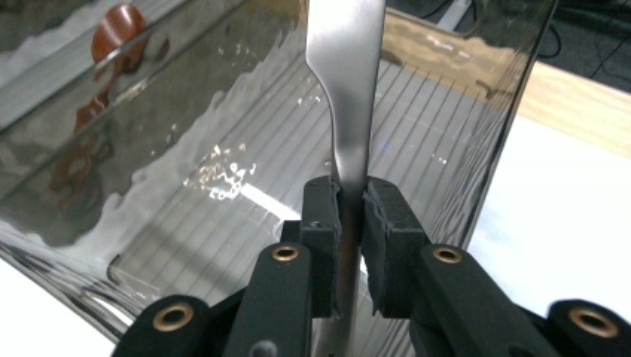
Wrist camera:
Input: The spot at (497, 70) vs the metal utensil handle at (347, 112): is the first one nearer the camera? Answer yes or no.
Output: no
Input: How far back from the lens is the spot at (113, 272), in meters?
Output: Around 0.180 m.
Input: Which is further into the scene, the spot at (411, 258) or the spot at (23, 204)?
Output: The spot at (23, 204) is further.
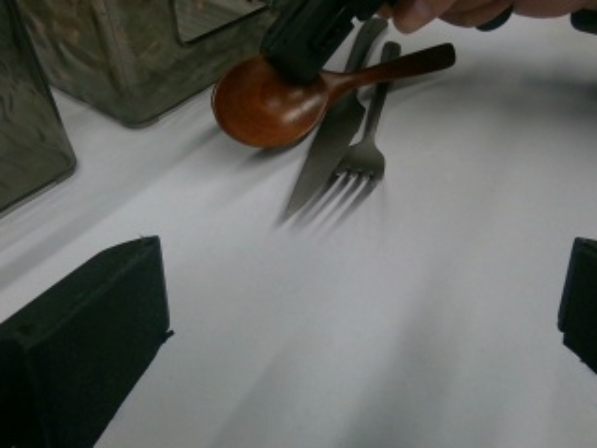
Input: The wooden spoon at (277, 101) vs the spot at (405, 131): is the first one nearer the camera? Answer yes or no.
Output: yes
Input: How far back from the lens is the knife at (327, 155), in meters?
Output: Around 0.205 m.
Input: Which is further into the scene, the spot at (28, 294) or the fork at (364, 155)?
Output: The fork at (364, 155) is further.
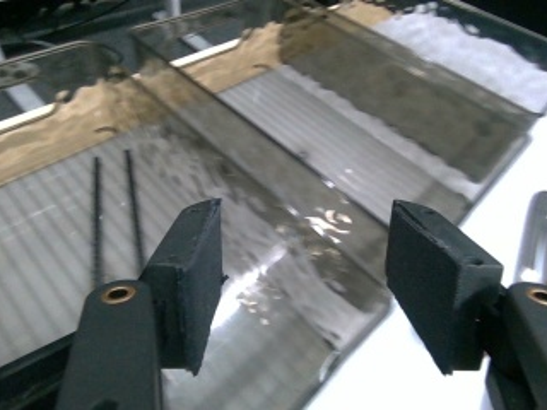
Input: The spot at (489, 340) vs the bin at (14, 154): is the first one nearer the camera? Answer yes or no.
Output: yes
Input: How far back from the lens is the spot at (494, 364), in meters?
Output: Around 0.067 m.
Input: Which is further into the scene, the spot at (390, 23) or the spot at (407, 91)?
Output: The spot at (390, 23) is further.
